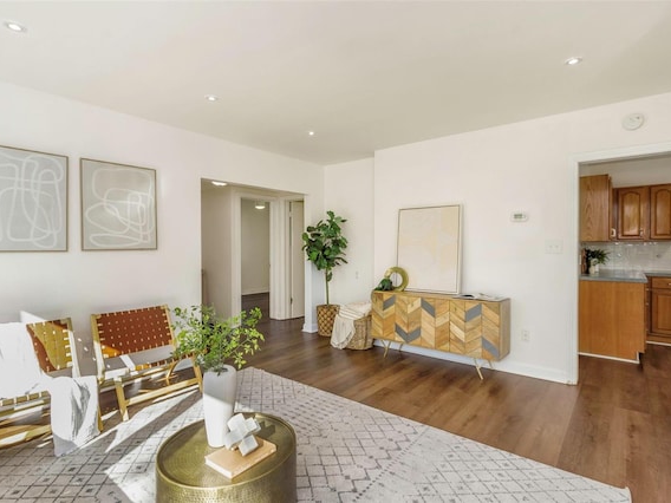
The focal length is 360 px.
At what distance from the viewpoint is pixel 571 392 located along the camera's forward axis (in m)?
3.35

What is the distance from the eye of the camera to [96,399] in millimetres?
2591

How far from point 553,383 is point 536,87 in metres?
2.79

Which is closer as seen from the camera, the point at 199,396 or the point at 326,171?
the point at 199,396

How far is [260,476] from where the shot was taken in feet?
5.15

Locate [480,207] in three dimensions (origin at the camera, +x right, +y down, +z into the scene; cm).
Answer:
(167, -51, 414)

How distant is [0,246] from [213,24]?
2.42 meters

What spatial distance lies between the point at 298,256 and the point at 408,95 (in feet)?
13.7

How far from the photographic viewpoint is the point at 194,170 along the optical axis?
4.19 meters

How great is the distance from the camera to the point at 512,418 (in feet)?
9.35

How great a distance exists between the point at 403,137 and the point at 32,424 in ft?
14.7

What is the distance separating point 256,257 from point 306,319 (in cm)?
477

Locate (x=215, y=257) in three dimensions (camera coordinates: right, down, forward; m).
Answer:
(-2.11, 0.12, 6.35)

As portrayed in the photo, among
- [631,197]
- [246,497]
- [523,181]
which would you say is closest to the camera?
[246,497]

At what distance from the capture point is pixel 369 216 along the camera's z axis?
213 inches

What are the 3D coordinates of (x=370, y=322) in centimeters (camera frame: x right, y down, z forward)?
(47, 97, 487)

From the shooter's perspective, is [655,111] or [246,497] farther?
[655,111]

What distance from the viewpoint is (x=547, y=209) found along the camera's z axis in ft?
12.1

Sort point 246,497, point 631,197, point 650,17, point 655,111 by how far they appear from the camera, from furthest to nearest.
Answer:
point 631,197 → point 655,111 → point 650,17 → point 246,497

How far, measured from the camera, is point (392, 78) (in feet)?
9.28

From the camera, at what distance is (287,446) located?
5.92 feet

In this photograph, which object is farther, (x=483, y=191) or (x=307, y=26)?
(x=483, y=191)

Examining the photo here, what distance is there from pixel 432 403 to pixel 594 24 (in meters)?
2.94
